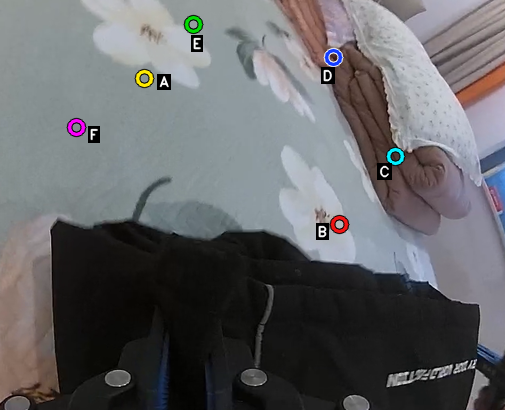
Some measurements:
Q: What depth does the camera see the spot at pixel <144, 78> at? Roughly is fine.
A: That's 30 centimetres.
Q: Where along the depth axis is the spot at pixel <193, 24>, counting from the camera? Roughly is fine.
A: It's roughly 45 centimetres from the lens.
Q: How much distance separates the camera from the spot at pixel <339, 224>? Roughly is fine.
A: Approximately 50 centimetres.
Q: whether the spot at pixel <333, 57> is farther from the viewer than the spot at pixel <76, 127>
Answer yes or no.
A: Yes
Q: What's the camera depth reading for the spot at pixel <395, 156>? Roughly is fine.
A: It's roughly 81 centimetres from the lens.
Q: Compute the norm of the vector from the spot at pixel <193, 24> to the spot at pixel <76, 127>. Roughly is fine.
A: Straight line: 33 centimetres.
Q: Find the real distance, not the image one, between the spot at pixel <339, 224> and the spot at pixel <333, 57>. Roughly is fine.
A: Just about 72 centimetres.
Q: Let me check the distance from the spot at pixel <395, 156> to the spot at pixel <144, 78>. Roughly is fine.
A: About 70 centimetres, straight-line.
